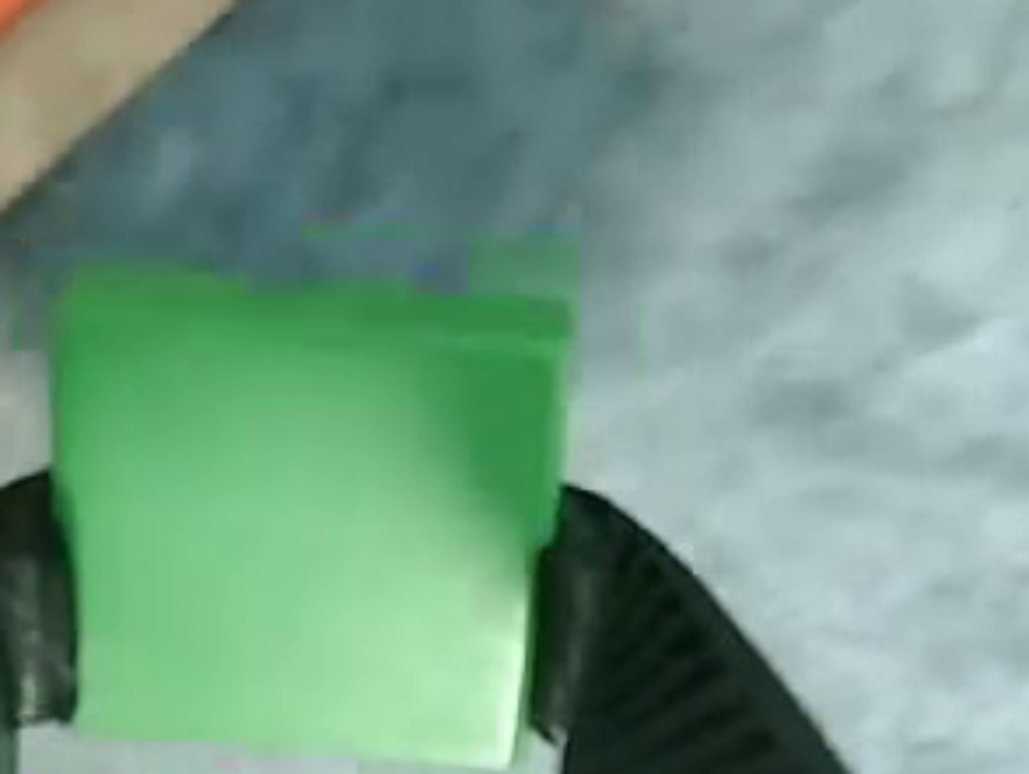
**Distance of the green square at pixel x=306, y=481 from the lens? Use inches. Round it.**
4

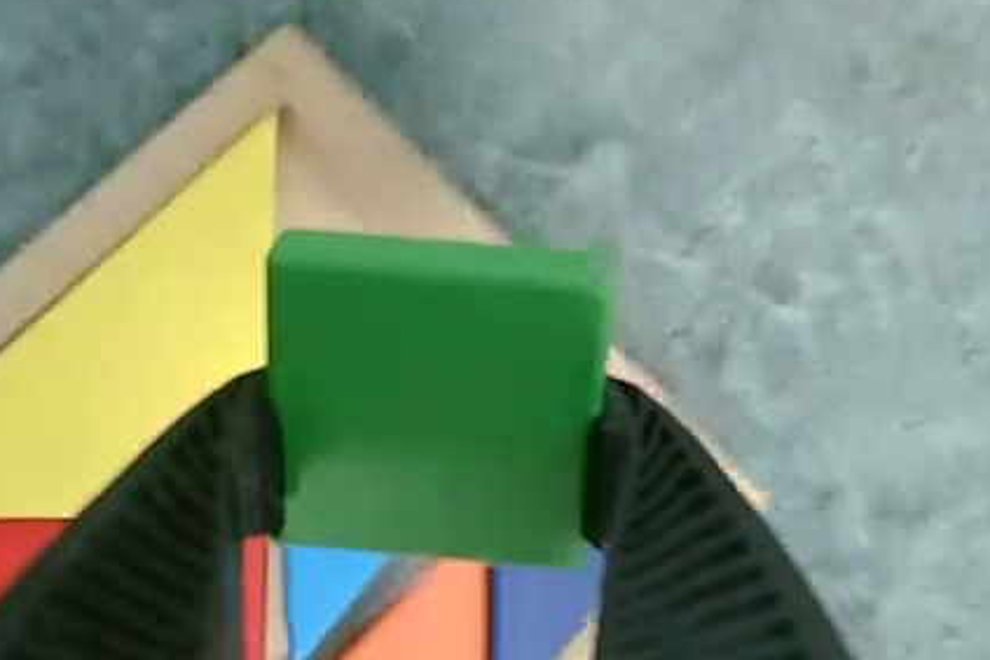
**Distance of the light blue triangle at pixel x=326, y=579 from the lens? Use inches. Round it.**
7

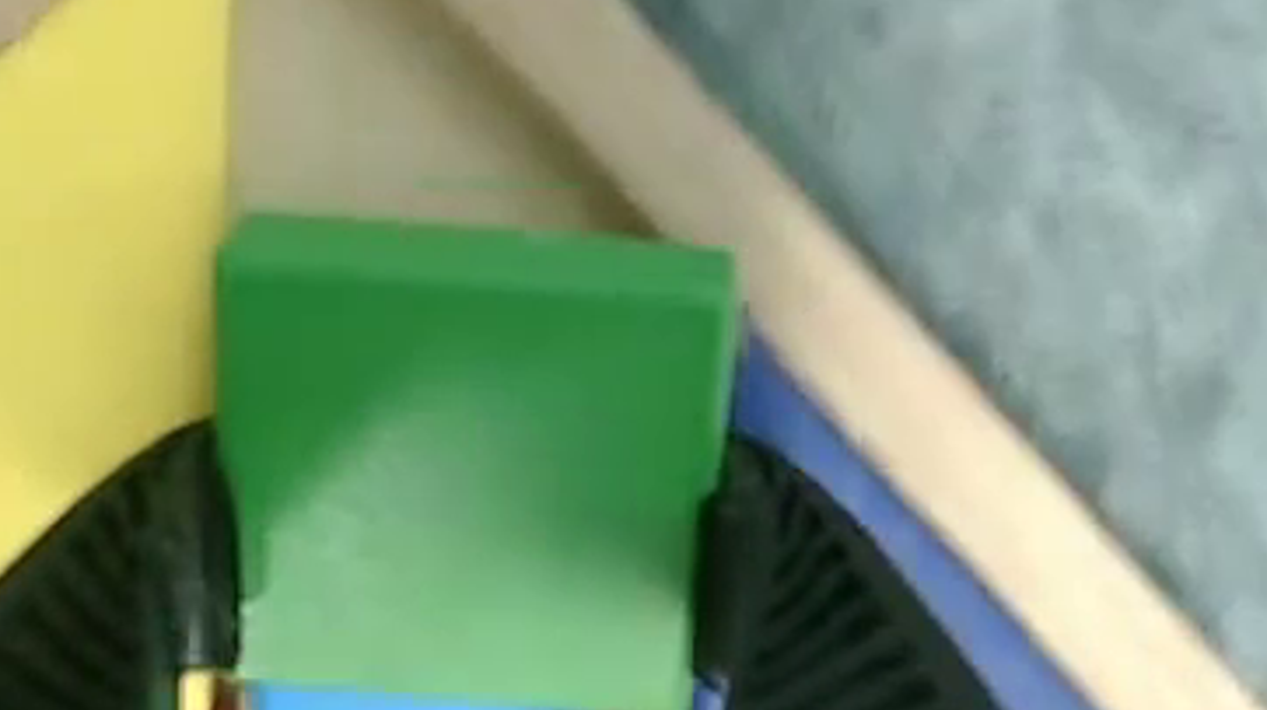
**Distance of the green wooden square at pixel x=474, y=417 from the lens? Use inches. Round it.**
4

